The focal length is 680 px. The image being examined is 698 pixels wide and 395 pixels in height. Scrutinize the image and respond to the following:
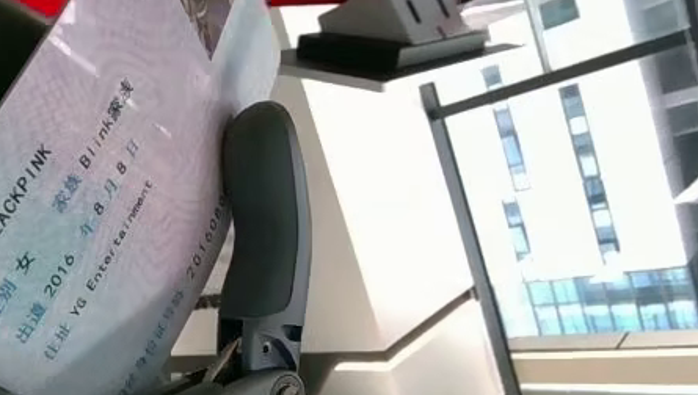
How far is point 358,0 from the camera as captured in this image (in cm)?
126.9

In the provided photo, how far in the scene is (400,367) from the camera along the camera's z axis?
11.443 ft

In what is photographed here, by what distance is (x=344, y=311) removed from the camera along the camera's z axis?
11.476 ft

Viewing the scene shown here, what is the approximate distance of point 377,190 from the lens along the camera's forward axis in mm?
3650

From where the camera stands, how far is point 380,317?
3441mm

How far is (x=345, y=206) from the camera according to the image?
3397 millimetres

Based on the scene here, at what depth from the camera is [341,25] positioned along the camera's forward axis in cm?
130.2

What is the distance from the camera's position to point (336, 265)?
347.4 cm
